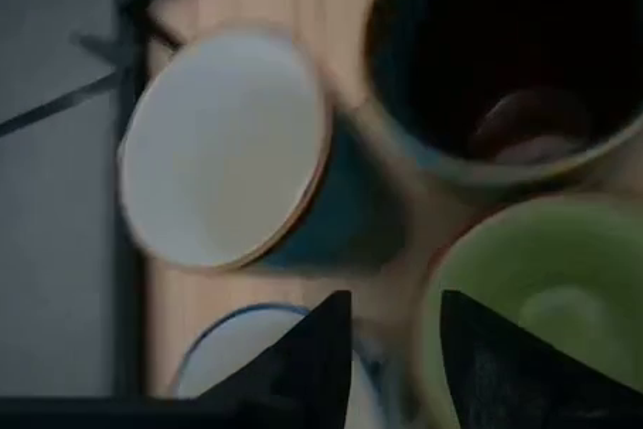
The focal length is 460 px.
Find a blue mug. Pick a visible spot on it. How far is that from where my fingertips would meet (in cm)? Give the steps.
Where the fingertips would meet: at (405, 315), depth ~ 11.0 cm
Blue mug: at (257, 190), depth ~ 14.6 cm
Ahead = object depth - fingertip depth = 14.6 - 11.0 = 3.6 cm
Right of the fingertips ~ -4.4 cm
Down from the fingertips ~ -3.3 cm
Straight-line distance = sqrt(ahead**2 + right**2 + down**2) = sqrt(3.6**2 + (-4.4)**2 + (-3.3)**2) = 6.6 cm
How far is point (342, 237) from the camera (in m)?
0.172
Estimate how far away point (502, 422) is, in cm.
7.3
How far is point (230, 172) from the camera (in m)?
0.151
